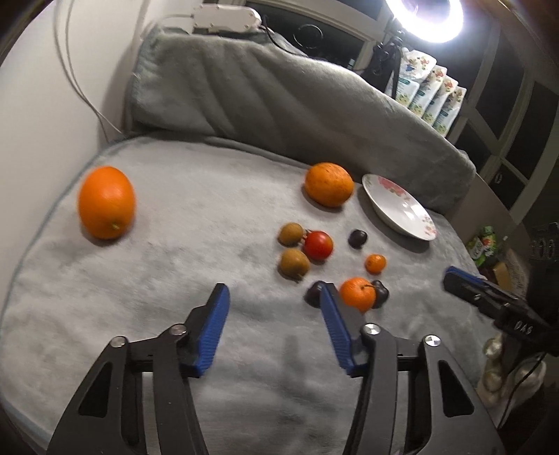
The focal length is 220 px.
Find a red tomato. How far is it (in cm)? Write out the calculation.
Location: (318, 245)
Edges: (315, 262), (319, 230)
Size in pixels = √((319 - 315)² + (262 - 230)²) = 32 px
True size ≈ 3.4 cm
Depth = focal length × true size / size in pixels = 220 × 3.4 / 32 = 23.4 cm
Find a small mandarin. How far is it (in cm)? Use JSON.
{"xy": [376, 264], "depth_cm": 23.6}
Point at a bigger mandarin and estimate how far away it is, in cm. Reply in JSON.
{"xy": [356, 293], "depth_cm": 17.7}
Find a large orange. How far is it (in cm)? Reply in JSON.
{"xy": [106, 202], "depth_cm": 14.1}
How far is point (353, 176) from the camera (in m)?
0.412
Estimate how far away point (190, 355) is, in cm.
6.7
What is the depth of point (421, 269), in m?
0.281
